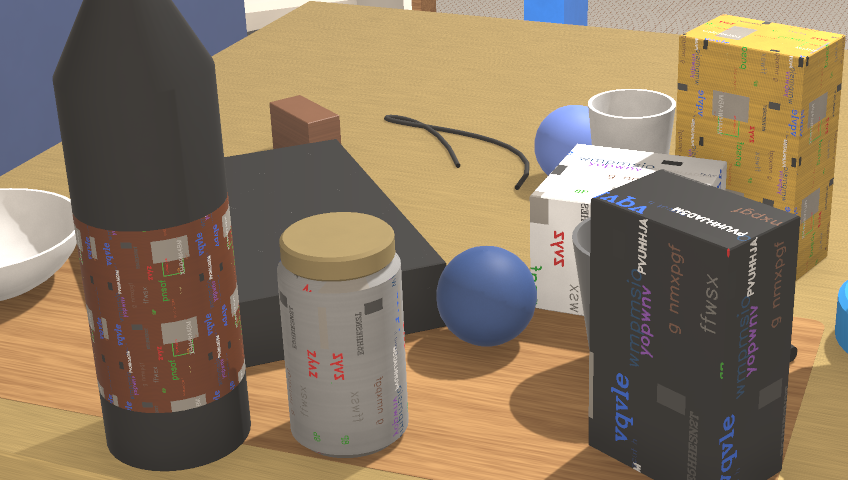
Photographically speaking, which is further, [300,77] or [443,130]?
[300,77]

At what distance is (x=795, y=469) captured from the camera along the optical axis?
0.860 metres

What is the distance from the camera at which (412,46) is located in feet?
5.275

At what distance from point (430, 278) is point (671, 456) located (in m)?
0.239

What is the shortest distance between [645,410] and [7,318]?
479mm

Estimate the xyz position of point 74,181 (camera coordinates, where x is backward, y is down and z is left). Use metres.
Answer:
(-0.822, -0.032, 0.191)

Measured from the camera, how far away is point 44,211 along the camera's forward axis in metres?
1.160

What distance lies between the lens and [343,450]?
879 mm

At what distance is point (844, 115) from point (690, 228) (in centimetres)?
64.8

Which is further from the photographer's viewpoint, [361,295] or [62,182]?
[62,182]

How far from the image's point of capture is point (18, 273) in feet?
3.446

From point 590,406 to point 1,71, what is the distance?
0.803 meters

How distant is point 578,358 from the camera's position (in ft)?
3.231

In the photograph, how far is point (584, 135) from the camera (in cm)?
120.6

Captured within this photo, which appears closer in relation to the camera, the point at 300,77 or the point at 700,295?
the point at 700,295

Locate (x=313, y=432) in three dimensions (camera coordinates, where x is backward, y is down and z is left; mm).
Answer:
(-880, 113, 65)

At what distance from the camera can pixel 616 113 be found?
1163 mm

